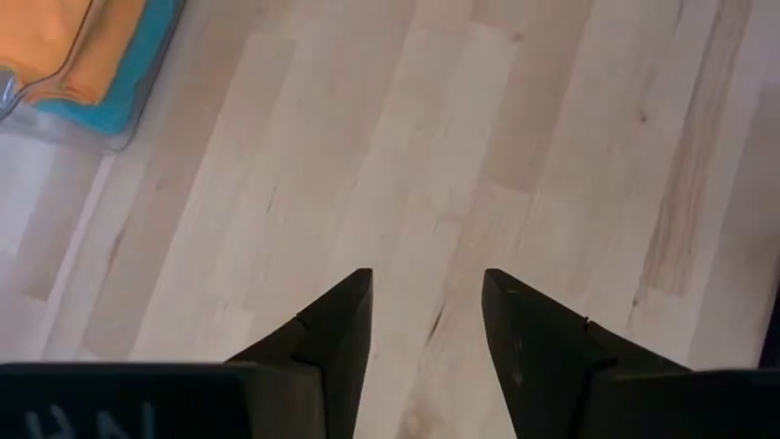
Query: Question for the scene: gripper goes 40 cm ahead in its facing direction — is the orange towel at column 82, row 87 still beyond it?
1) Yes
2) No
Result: 2)
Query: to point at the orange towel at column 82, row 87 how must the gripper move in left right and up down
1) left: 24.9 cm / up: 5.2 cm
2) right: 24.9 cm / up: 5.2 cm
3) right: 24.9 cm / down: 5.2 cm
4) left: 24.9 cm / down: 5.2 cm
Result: 1)
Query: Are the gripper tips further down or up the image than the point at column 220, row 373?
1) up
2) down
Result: 1)
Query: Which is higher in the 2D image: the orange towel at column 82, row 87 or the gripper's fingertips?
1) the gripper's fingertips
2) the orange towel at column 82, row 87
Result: 2)
